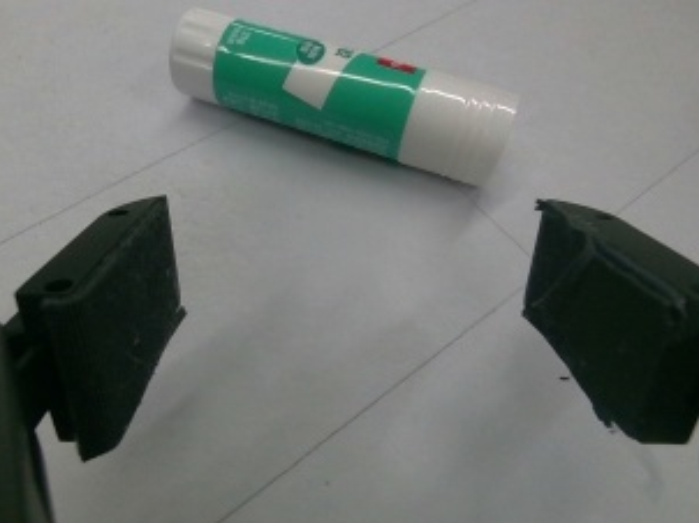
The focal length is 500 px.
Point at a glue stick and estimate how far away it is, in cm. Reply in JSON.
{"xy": [420, 116], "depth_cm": 13.0}
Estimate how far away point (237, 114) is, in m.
0.158
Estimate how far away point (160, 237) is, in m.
0.097
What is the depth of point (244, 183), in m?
0.146
